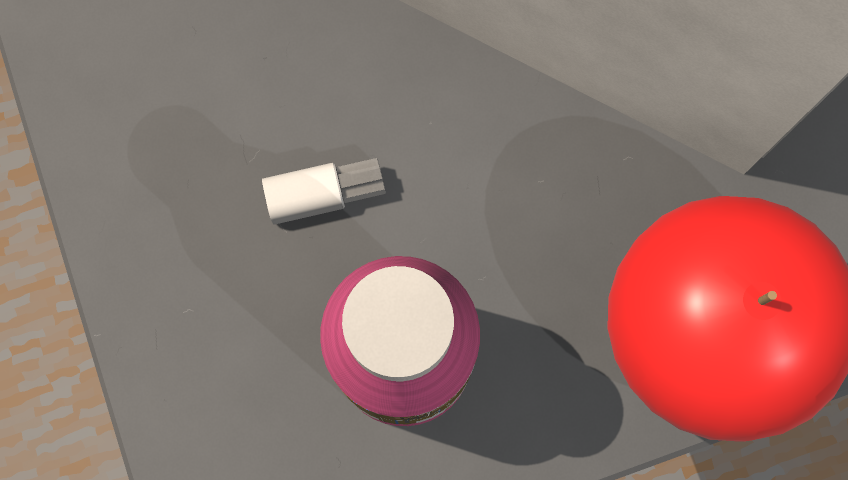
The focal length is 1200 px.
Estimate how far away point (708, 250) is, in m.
0.353
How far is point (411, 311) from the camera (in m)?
0.322
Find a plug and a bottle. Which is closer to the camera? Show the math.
Plug: at (320, 189), depth ≈ 41.1 cm
Bottle: at (400, 339), depth ≈ 32.0 cm
Comparison: 32.0 < 41.1
Answer: bottle
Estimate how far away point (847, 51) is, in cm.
31.2
